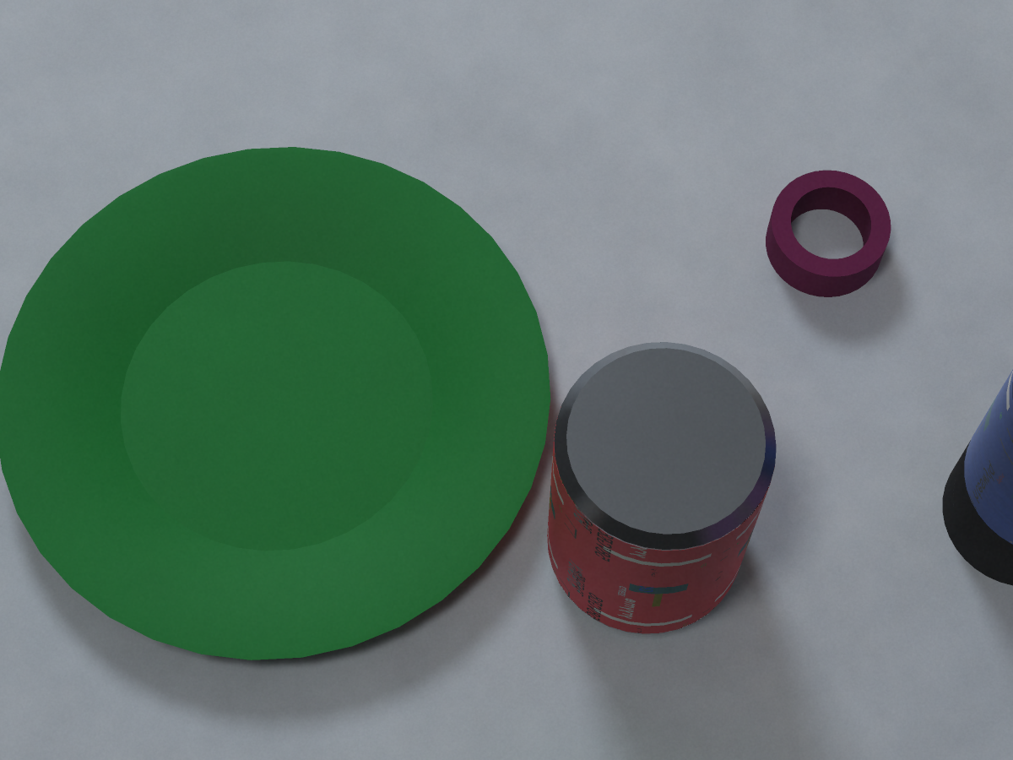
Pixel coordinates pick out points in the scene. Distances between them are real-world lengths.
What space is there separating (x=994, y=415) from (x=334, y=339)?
0.258 metres

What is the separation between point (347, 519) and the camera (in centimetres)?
76.6

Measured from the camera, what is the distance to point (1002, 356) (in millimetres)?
798

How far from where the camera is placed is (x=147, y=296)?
0.799 meters

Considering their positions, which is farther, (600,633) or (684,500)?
(600,633)

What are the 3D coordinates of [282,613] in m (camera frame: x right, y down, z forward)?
(-0.083, 0.086, 0.743)

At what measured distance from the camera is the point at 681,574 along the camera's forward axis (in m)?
0.682

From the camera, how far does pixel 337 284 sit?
805 millimetres

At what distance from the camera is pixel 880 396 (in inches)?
31.14

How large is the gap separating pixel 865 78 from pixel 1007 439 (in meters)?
0.225

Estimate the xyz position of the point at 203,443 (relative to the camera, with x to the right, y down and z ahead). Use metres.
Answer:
(-0.117, 0.025, 0.778)

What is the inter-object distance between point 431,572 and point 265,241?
0.516ft

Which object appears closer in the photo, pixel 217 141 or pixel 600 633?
pixel 600 633

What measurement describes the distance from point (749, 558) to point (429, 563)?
0.400 feet

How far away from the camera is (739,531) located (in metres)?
0.668

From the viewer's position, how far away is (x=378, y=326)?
2.617 feet
